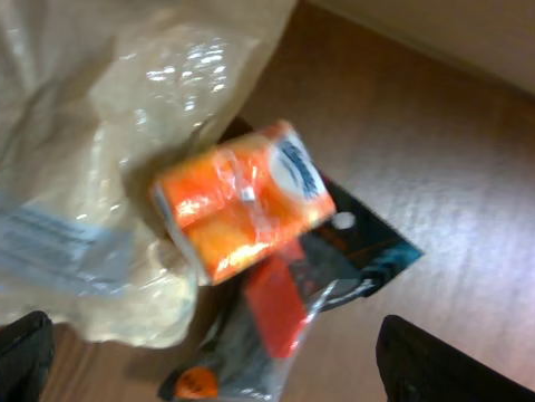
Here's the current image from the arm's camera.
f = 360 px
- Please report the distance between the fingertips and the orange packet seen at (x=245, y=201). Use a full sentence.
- The Euclidean distance from the gripper fingertips to the orange packet seen at (x=245, y=201) is 0.070 metres.
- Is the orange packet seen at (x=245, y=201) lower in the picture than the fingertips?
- No.
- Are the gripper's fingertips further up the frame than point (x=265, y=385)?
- Yes.
